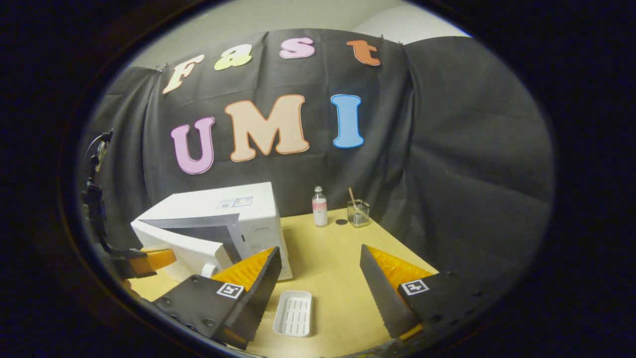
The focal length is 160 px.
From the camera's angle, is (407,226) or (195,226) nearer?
(195,226)

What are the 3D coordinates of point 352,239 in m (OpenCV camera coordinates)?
(0.130, 0.239, 0.555)

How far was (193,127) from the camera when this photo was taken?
0.54m

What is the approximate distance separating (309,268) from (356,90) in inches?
33.89

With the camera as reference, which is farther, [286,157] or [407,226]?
[407,226]

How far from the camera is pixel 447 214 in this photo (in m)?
0.59

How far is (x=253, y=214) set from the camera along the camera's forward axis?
0.961ft

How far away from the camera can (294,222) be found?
2.354 ft

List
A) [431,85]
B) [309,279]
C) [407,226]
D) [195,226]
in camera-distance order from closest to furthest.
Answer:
[195,226] < [309,279] < [431,85] < [407,226]

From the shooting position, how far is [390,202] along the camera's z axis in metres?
0.89

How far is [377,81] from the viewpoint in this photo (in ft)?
2.06

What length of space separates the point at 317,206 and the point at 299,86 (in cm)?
60.9

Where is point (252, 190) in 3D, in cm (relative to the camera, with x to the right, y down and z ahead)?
(-19.6, 2.4, 44.7)

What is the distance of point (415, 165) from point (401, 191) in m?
0.20

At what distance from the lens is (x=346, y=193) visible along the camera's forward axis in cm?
79.4

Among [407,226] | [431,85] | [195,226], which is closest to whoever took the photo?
[195,226]

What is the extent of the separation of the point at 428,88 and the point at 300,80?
2.182 ft

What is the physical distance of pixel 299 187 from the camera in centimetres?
73.7

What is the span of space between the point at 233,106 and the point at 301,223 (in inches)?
26.95

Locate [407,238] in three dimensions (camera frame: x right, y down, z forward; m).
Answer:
(0.612, 0.428, 0.906)

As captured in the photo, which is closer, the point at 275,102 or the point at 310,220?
the point at 275,102

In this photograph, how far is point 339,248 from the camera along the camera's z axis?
509 millimetres

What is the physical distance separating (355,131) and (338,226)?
0.50m
